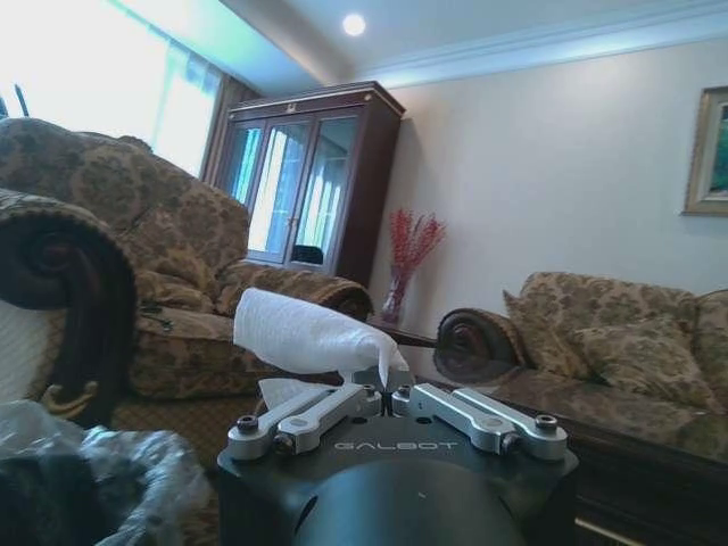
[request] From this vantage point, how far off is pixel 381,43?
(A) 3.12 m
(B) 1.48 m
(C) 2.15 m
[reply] A
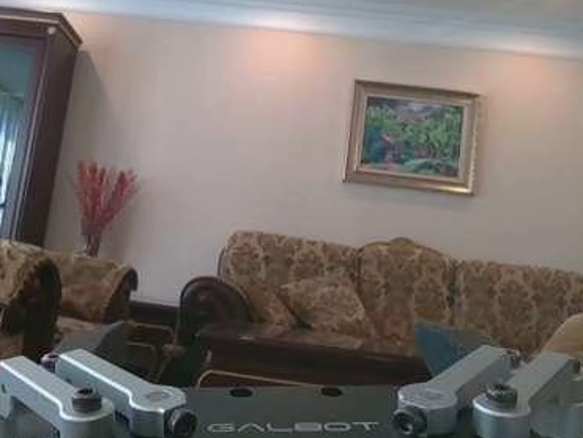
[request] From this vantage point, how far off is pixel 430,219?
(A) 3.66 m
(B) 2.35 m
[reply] A
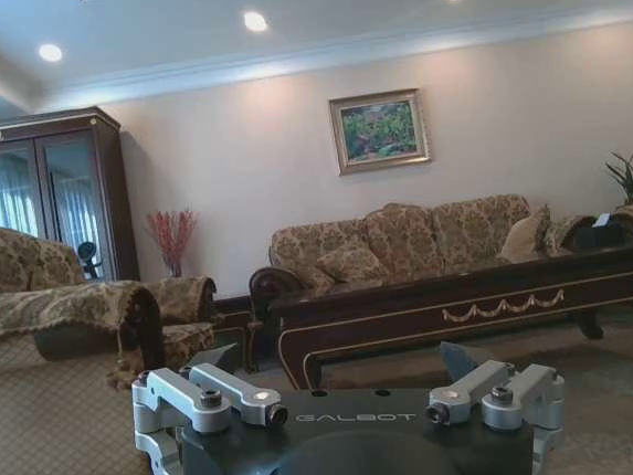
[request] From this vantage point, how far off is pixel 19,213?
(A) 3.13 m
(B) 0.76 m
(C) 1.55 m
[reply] A
